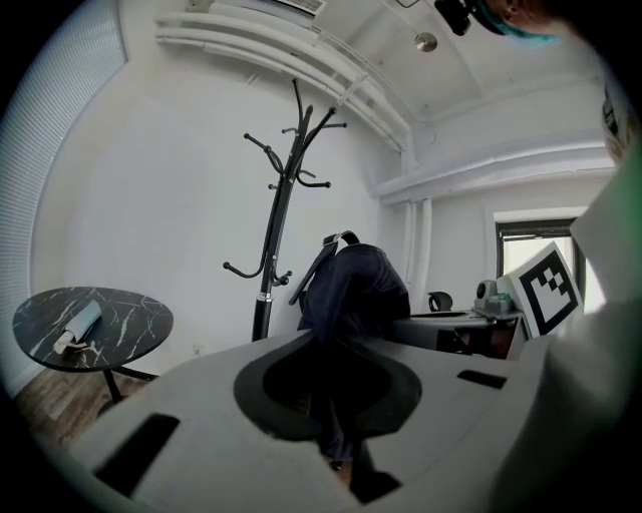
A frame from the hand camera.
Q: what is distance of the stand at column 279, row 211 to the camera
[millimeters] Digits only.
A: 438
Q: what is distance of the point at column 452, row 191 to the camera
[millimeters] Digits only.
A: 1076
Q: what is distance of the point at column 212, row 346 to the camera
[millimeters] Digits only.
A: 810
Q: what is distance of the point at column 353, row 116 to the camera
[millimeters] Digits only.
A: 1493
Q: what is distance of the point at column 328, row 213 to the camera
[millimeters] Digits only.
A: 1294
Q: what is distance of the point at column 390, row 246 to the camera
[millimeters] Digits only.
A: 1704
